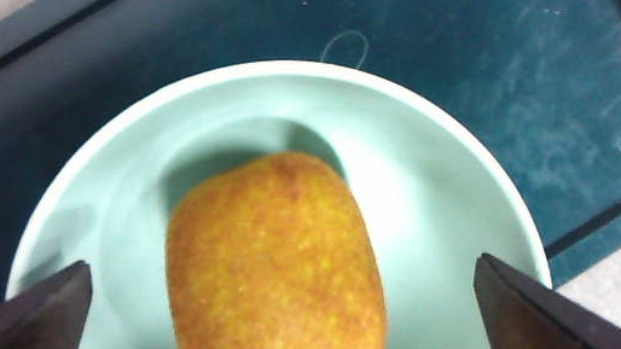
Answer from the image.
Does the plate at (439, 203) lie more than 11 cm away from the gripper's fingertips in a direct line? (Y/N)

N

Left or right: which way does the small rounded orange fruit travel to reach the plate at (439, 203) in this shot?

right

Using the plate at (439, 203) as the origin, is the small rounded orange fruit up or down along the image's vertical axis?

down

